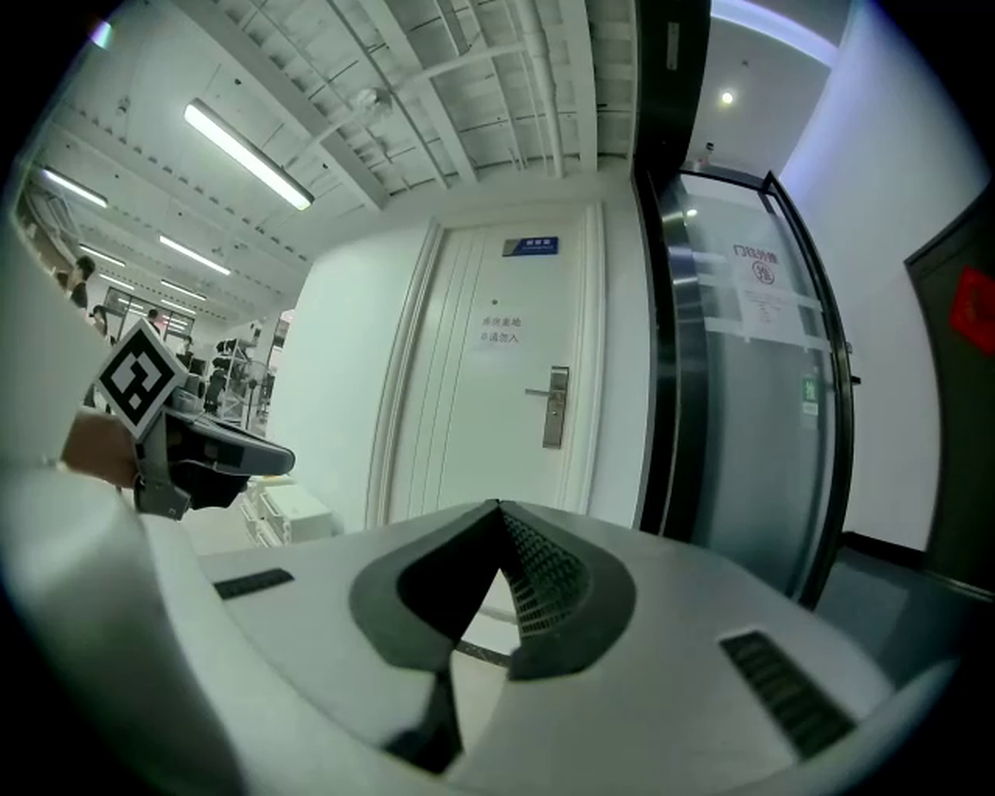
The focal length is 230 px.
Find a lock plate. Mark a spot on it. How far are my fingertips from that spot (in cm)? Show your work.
Where the fingertips would meet: at (486, 502), depth ≈ 10.7 cm
Lock plate: at (552, 409), depth ≈ 96.4 cm
Forward = object depth - fingertip depth = 96.4 - 10.7 = 85.7 cm
Right of the fingertips ≈ 22.3 cm
Down from the fingertips ≈ 2.0 cm
Distance = √(forward² + right² + down²) = √(85.7² + 22.3² + 2.0²) = 88.6 cm
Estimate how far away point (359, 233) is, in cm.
161.2
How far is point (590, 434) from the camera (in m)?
0.87
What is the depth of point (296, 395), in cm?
138.8
